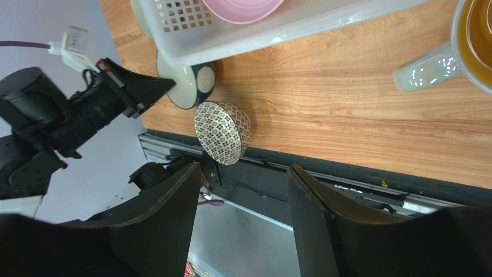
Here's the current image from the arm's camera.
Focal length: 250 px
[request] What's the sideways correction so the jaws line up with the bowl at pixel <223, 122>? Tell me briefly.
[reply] 3.1 centimeters left.
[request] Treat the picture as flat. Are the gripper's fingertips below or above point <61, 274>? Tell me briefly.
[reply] In the picture, the gripper's fingertips are above point <61, 274>.
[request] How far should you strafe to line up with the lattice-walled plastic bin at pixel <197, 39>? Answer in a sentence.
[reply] It comes to 6.8 centimeters left.
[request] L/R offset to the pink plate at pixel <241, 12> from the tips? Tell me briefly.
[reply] 0.2 centimeters left, roughly.
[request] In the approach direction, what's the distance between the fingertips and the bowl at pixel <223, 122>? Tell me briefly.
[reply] Estimated 18.8 centimeters.
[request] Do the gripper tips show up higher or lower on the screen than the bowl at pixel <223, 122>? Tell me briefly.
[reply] The gripper tips are lower in the shot.
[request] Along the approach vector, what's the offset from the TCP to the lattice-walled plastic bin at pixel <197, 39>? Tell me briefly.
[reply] 26.5 centimeters forward.
